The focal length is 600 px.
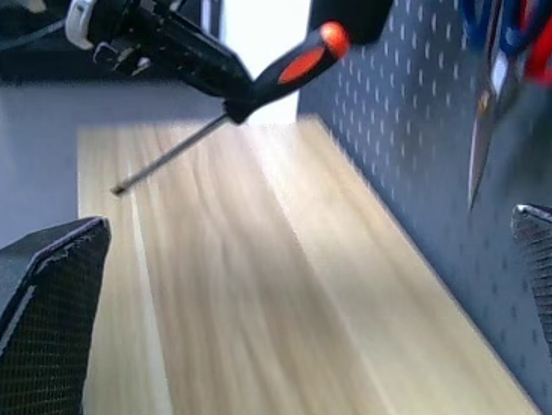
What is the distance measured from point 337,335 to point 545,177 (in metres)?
0.180

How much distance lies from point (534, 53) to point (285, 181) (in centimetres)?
32.9

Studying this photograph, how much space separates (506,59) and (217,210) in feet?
1.013

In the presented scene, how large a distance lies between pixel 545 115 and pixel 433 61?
140 millimetres

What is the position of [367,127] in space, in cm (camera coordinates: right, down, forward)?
(9.8, -8.6, 63.6)

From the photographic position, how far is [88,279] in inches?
3.58

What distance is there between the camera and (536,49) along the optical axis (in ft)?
1.042

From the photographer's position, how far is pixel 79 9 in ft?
1.098

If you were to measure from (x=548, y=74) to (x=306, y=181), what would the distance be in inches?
12.95

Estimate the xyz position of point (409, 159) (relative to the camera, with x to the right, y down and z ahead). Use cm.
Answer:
(12.3, -4.5, 55.2)

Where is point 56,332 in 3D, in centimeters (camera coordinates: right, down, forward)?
(-2.8, 1.6, 7.7)

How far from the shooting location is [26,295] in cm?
7.0

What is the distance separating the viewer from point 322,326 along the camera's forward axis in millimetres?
447

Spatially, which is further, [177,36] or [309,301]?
[309,301]

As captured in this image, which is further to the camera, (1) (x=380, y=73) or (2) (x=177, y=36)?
(1) (x=380, y=73)

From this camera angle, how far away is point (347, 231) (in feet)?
1.805

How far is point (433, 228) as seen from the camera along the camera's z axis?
521 millimetres

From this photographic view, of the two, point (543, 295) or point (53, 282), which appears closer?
point (53, 282)

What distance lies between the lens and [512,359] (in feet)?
1.432

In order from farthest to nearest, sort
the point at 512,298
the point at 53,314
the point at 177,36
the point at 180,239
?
the point at 180,239 > the point at 512,298 > the point at 177,36 > the point at 53,314

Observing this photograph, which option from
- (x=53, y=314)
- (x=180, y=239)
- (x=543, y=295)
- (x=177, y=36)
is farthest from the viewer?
(x=180, y=239)

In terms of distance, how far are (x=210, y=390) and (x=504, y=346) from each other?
0.218 m

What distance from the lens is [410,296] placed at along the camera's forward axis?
48.3 cm
